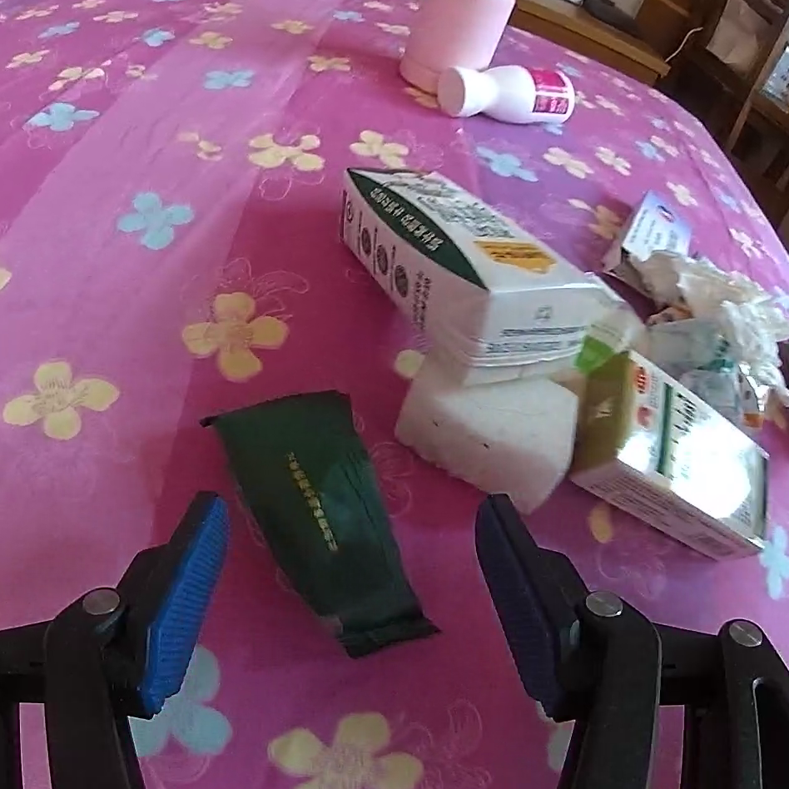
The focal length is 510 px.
Q: To widen the gap between the white foam block at (483, 429) and the dark green packet at (325, 504) by moving only the dark green packet at (325, 504), should it be shoved left or right in the image?
A: Left.
Q: To list the dark green packet at (325, 504) ahead of the white foam block at (483, 429) when naming things across the image from one edge to the other, which edge, right or left, do you begin at?
A: Left.
